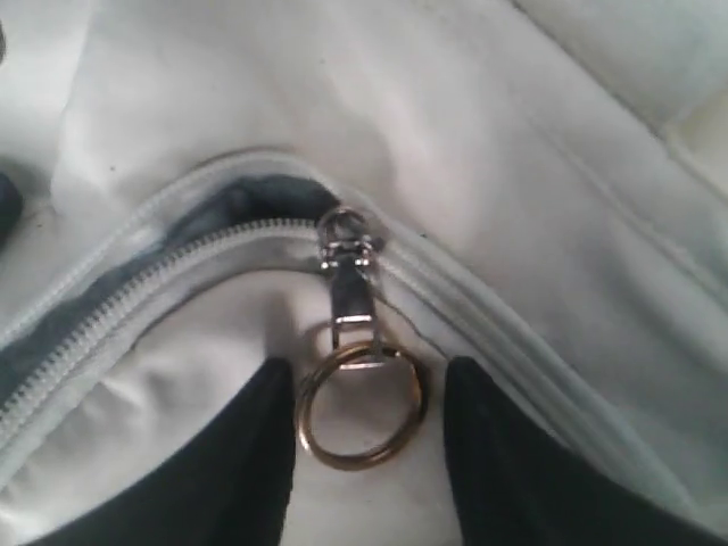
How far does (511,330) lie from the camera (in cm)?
11.2

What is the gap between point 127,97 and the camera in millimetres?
116

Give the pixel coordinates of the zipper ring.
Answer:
(362, 454)

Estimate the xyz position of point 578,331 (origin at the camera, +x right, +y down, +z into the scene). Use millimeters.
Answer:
(43, 17, 112)

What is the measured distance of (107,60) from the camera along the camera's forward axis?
0.379 feet

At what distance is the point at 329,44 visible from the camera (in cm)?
11.7

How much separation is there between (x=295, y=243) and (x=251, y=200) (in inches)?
0.54

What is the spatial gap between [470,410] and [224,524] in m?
0.046

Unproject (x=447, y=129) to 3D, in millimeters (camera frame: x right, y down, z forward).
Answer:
(17, -24, 113)

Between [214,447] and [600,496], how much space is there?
0.052 metres

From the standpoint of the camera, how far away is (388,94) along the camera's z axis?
4.54 inches

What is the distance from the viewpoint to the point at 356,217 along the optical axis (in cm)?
11.1

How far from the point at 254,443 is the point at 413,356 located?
4.1 centimetres

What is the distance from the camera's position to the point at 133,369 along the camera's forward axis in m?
0.109

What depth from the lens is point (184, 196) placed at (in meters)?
0.113
